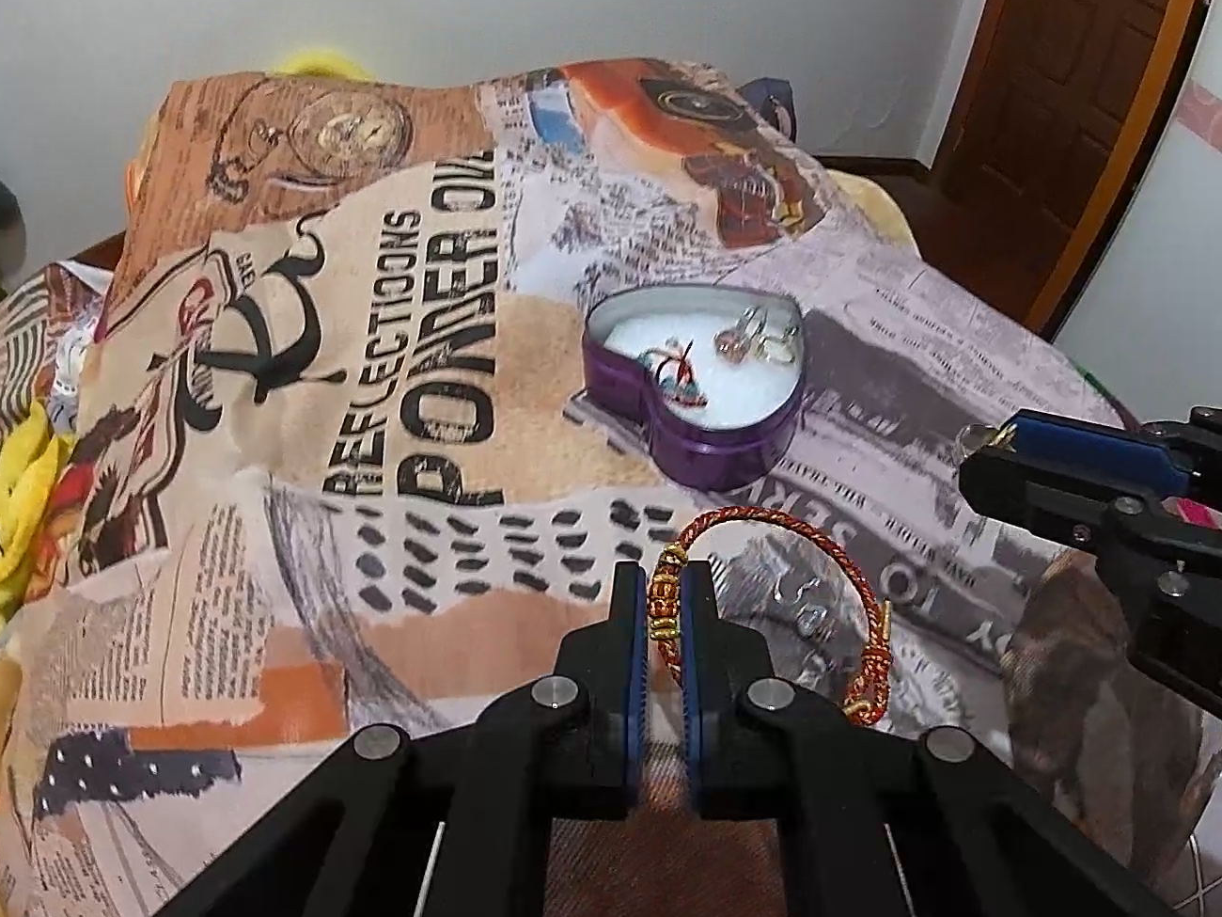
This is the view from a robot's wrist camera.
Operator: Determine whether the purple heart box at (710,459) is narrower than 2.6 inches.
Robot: Nope
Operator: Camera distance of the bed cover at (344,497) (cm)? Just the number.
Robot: 18.2
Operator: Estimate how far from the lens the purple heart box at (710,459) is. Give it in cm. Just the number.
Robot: 21.8
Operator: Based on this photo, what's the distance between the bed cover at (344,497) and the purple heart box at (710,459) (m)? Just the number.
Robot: 0.136
